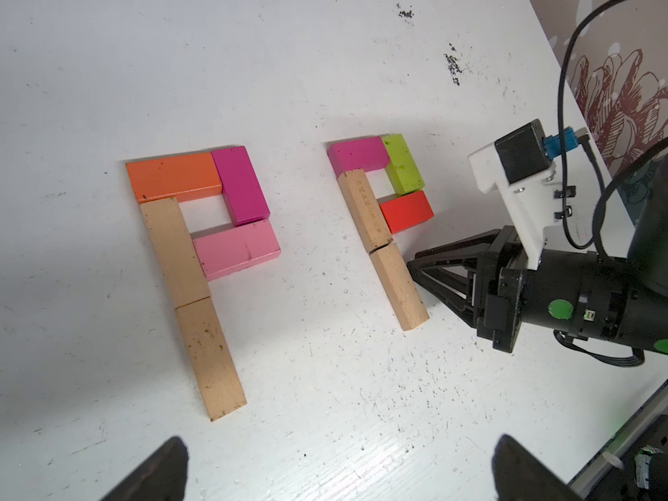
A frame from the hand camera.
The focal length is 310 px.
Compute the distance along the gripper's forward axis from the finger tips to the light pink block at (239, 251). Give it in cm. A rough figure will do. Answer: 16 centimetres.
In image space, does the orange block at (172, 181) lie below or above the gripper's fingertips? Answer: Above.
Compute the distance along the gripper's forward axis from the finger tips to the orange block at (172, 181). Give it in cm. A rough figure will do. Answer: 17 centimetres.
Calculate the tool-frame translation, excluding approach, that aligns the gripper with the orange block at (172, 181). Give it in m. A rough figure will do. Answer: Left: 0.12 metres / up: 0.04 metres.
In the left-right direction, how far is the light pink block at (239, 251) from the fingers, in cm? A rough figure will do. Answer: Left: 8 centimetres.
